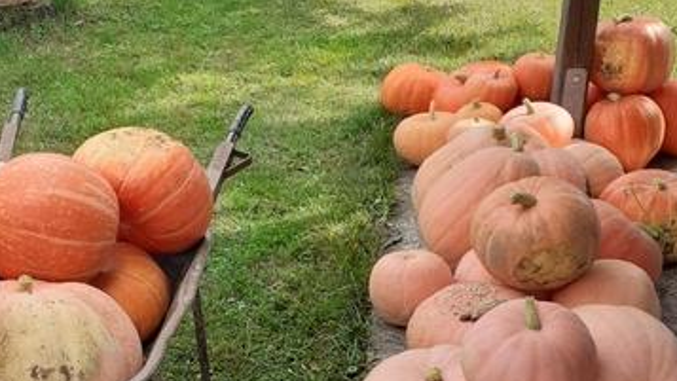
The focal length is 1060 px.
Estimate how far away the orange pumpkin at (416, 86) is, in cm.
489.8
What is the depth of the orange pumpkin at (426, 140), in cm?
430.5
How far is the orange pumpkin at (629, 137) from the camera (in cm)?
405.1
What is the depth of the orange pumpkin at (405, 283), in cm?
311.3
